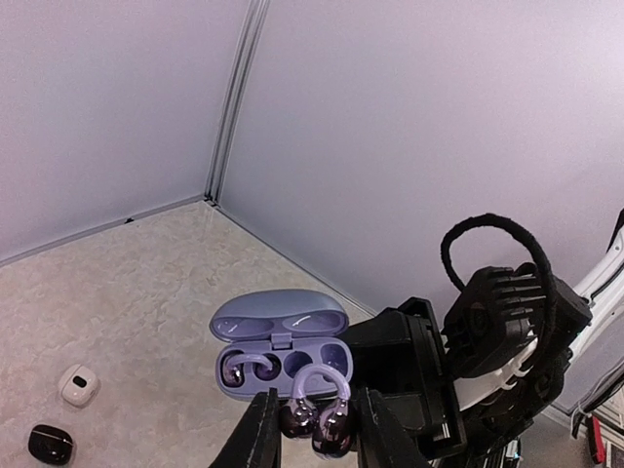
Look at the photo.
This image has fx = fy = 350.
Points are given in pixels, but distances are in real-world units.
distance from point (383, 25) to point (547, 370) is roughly 0.60 m
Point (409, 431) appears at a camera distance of 0.14 m.
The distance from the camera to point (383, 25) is 0.55 m.
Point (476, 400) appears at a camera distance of 0.16 m.
